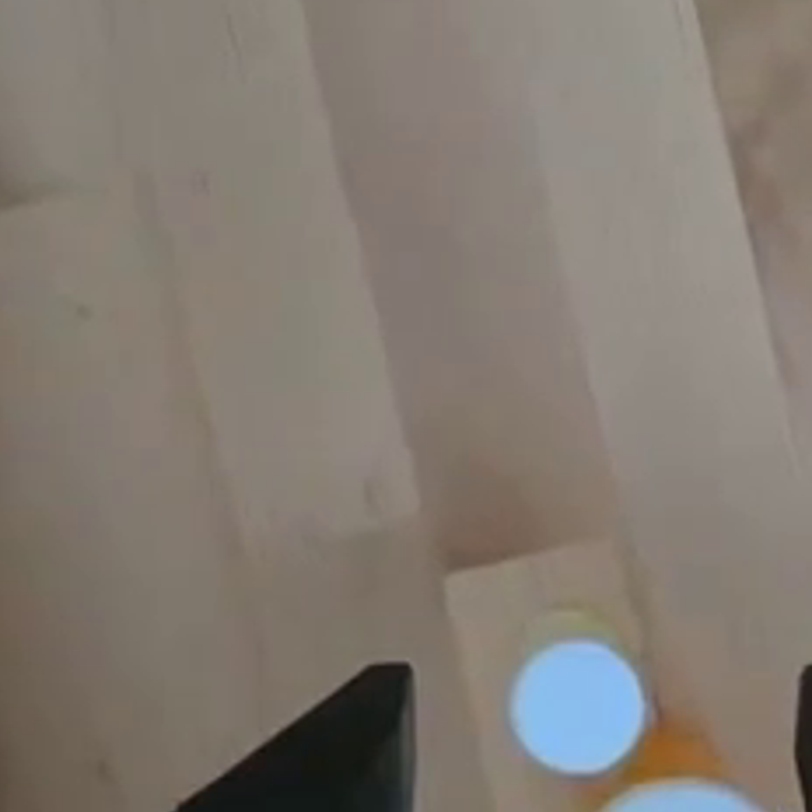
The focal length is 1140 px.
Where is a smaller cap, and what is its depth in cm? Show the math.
Position in the image: (579, 691)
Endpoints: (522, 668), (635, 744)
Size in pixels = sqrt((635 - 522)^2 + (744 - 668)^2) = 136 px
Actual size ≈ 2.7 cm
Distance from the camera = focal length * actual size / size in pixels = 1140 * 2.7 / 136 = 22.6 cm
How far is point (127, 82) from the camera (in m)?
0.280
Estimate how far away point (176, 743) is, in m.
0.290
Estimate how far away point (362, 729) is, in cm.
8.7
